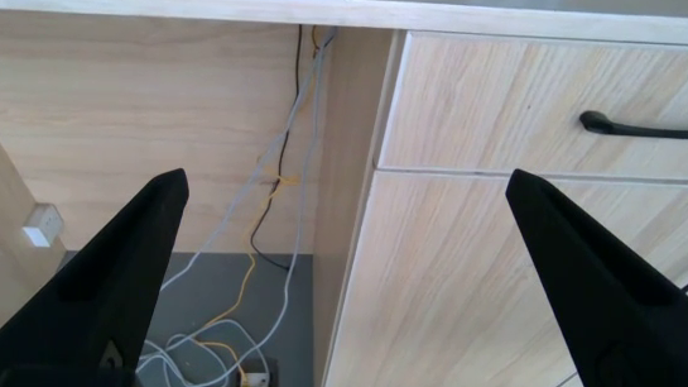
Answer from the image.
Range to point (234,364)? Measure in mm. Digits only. 1038
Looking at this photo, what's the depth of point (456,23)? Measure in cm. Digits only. 26.3
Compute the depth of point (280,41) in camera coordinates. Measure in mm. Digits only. 797
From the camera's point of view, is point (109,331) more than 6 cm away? Yes.
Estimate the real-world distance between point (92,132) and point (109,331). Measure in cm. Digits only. 100.5
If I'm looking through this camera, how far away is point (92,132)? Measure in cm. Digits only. 92.6
